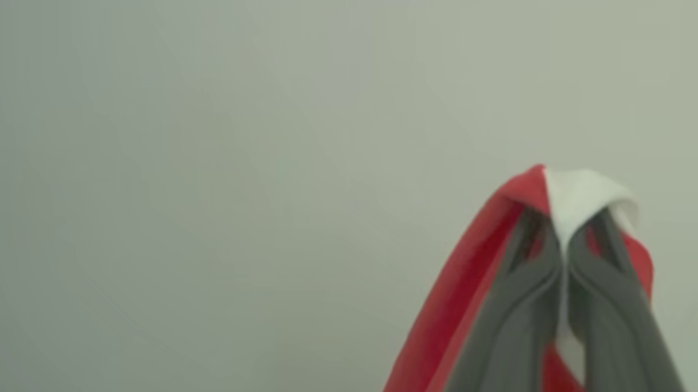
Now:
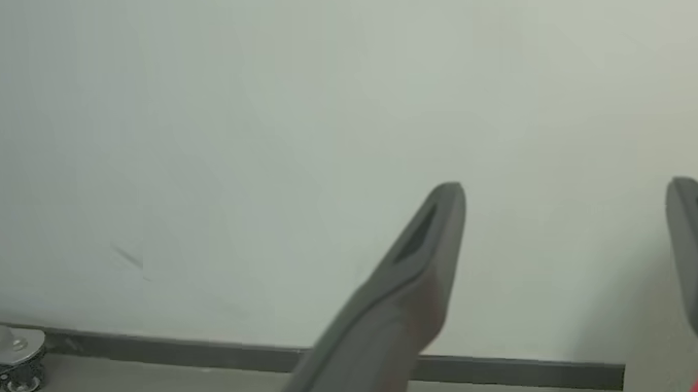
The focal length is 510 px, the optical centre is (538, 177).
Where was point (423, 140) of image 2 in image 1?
[208, 373]
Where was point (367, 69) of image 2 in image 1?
[160, 312]
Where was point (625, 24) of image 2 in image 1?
[386, 288]
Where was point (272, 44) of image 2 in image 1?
[72, 288]
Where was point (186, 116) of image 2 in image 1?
out of view
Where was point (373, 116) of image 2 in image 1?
[161, 351]
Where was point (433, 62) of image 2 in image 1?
[223, 309]
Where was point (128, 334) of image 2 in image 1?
out of view
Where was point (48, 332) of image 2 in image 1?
out of view
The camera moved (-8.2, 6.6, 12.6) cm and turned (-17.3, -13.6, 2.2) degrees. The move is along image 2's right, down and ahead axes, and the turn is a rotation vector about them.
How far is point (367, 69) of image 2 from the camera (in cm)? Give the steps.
Match in image 1: (160, 312)
Lens distortion: too large to triangulate
Estimated depth: about 38.4 cm
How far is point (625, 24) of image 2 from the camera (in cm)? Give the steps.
Match in image 1: (386, 288)
Lens distortion: small
With the camera's turn undone = (386, 288) rotated by (17.3, 13.6, -2.2) degrees = (515, 133)
Disparity in x = 515 - 625 = -110 px
Pixels from centre = 515 - 538 = -23 px
Depth = (focal length * move right - pixels from centre * move ahead) / disparity = (510 * (-8.2) - (-23) * 12.6) / (-110) = (-4182 - (-289.8)) / (-110) = -3892.2 / (-110) = 35.4 cm
